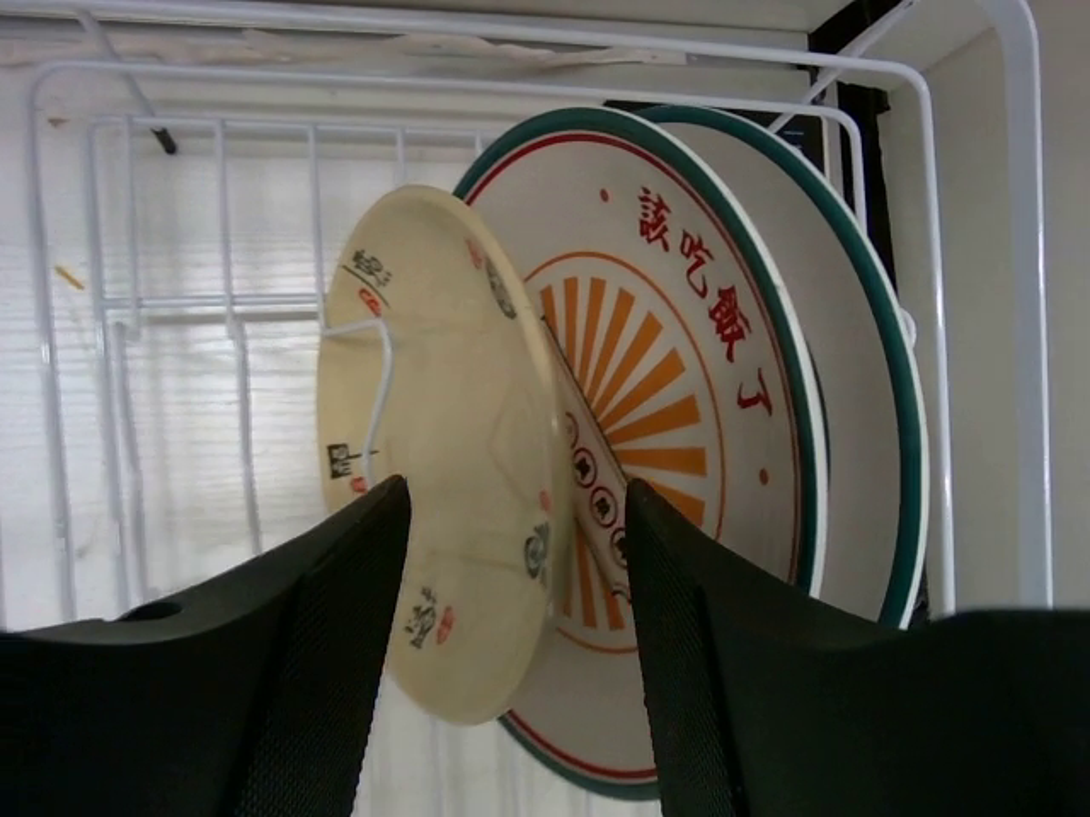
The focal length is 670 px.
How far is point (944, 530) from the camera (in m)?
0.321
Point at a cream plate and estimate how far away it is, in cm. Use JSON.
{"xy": [830, 268], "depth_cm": 12.7}
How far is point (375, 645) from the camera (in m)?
0.122
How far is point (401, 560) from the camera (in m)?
0.143
